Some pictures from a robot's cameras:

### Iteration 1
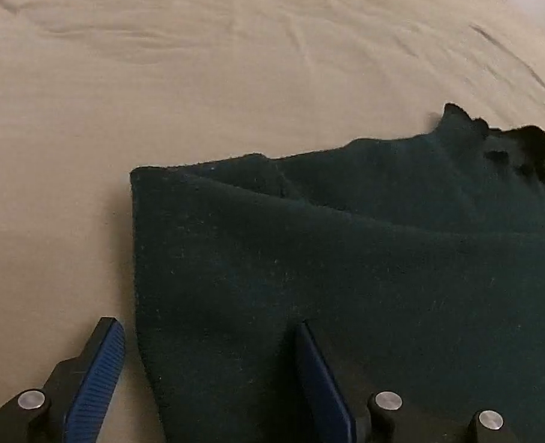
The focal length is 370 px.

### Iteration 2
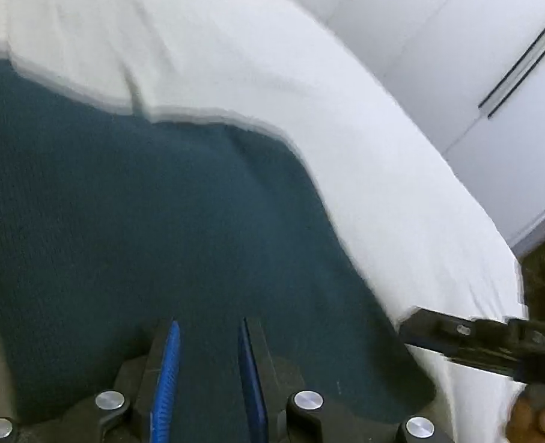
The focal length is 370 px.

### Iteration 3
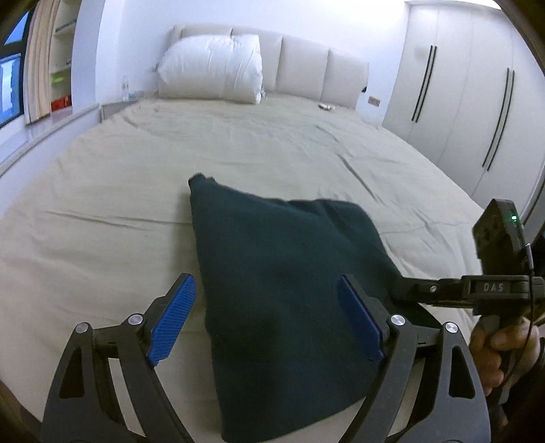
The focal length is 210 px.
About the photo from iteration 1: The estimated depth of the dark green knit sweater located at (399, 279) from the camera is 147 millimeters.
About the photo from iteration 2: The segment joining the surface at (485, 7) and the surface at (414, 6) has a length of 510 millimeters.
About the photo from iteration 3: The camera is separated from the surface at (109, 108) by 1164 millimeters.
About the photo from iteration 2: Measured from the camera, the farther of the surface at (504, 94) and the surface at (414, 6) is the surface at (414, 6).
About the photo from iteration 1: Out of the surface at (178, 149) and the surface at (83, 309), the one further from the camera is the surface at (178, 149).
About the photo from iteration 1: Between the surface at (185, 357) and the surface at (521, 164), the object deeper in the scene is the surface at (521, 164).
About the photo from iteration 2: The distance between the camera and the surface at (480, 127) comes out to 1909 millimeters.
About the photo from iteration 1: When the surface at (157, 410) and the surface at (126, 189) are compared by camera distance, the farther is the surface at (126, 189).
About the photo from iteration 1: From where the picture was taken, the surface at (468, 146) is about 241 millimeters away.
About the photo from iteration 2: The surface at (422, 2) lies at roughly 2004 millimeters from the camera.
